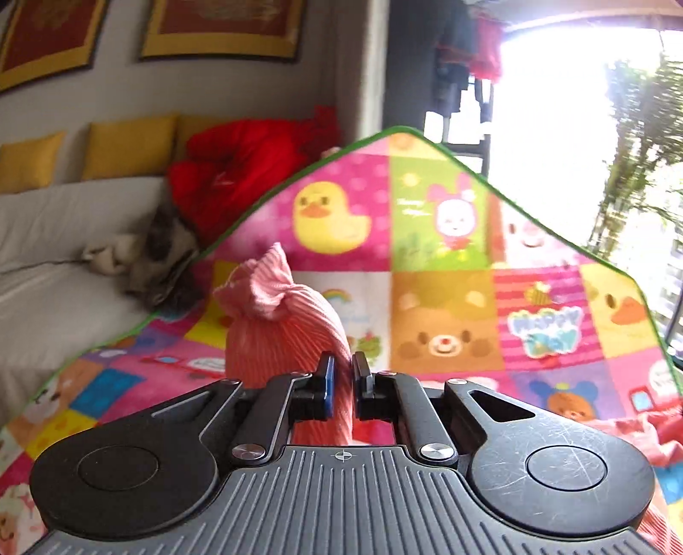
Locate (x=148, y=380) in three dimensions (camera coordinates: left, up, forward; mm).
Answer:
(256, -127, 347)

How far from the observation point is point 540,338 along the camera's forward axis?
18.78 inches

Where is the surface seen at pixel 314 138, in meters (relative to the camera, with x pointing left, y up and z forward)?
(0.092, 0.450, 0.927)

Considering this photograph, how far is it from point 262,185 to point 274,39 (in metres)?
0.751

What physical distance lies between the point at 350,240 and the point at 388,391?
0.431 m

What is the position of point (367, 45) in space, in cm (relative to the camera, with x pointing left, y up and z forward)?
(-6.9, 70.9, 76.0)

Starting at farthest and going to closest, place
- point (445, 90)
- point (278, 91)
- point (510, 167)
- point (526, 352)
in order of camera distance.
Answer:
1. point (510, 167)
2. point (445, 90)
3. point (278, 91)
4. point (526, 352)

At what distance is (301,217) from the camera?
0.516 meters

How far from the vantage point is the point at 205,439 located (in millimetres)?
64

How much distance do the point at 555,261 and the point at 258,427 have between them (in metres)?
0.634

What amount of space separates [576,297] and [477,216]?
25.1 cm

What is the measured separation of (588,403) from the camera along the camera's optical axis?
0.347 meters

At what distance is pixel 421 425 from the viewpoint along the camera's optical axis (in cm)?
7.2

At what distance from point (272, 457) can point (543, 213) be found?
8.709 feet

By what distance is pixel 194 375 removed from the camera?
15.15 inches

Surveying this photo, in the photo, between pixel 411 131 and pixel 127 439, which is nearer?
pixel 127 439

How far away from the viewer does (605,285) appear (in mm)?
472

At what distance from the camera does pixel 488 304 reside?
53.1 cm

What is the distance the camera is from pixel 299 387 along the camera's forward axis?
103mm

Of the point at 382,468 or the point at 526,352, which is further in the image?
the point at 526,352

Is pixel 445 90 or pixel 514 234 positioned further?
pixel 445 90

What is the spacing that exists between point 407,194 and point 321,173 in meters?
0.148

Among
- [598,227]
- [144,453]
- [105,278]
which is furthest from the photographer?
[598,227]
